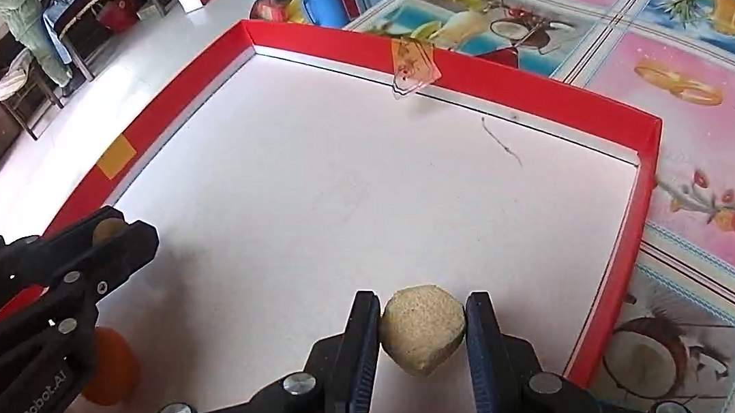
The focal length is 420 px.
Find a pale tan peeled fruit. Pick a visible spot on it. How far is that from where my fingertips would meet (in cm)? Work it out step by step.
Where the fingertips would meet: pixel (425, 310), depth ≈ 12.9 cm
Pale tan peeled fruit: pixel (421, 319), depth ≈ 11.4 cm
Ahead = object depth - fingertip depth = 11.4 - 12.9 = -1.5 cm
Right of the fingertips ≈ -0.1 cm
Down from the fingertips ≈ -0.2 cm
Straight-line distance = √(ahead² + right² + down²) = √((-1.5)² + (-0.1)² + (-0.2)²) = 1.5 cm
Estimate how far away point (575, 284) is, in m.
0.144
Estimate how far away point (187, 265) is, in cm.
17.3
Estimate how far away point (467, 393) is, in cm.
12.7
